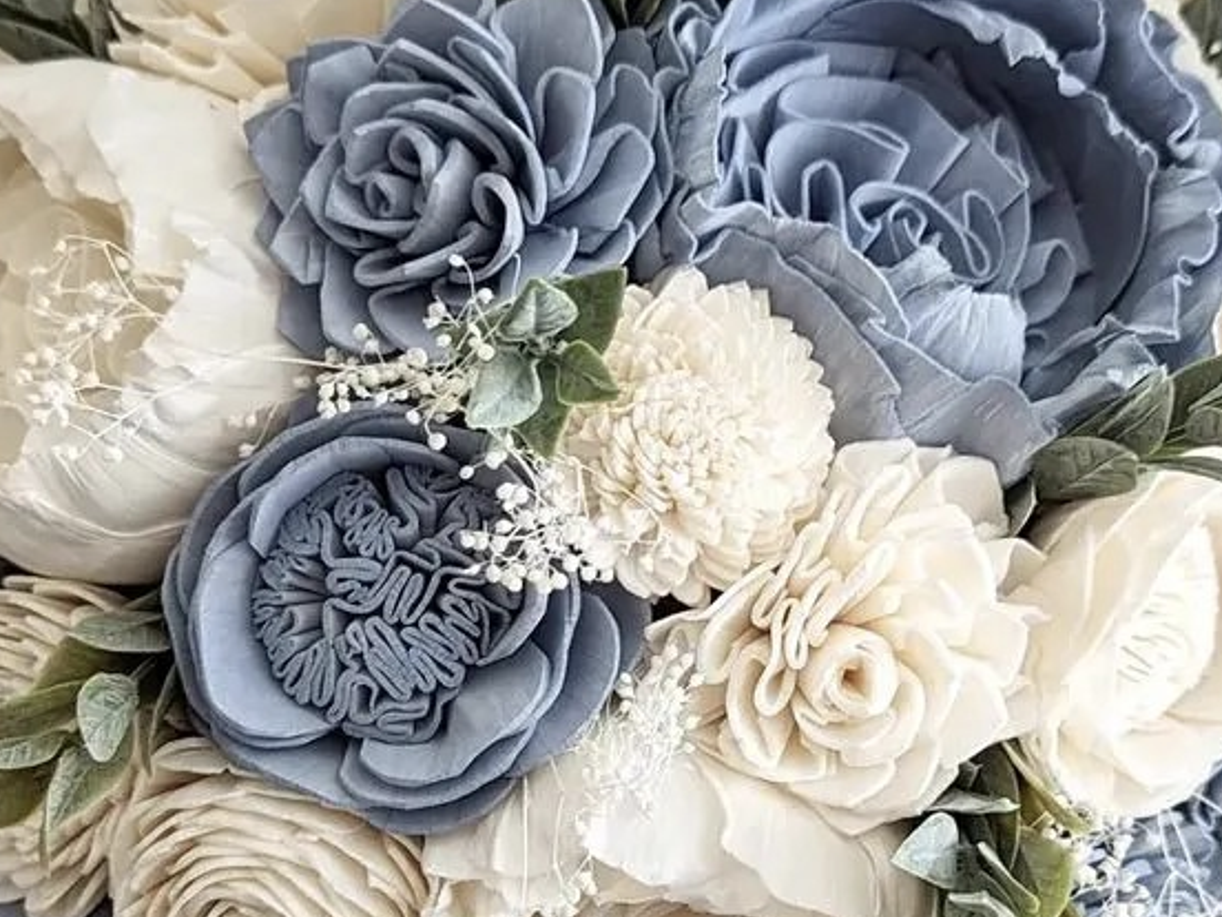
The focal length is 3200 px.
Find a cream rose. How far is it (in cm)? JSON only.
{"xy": [54, 306], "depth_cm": 46.9}
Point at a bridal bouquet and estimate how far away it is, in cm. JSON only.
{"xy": [614, 490], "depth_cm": 45.5}
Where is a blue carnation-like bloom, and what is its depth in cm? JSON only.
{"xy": [964, 171], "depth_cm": 47.3}
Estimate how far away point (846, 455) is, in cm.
46.3
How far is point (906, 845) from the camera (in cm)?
46.1
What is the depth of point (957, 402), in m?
0.46
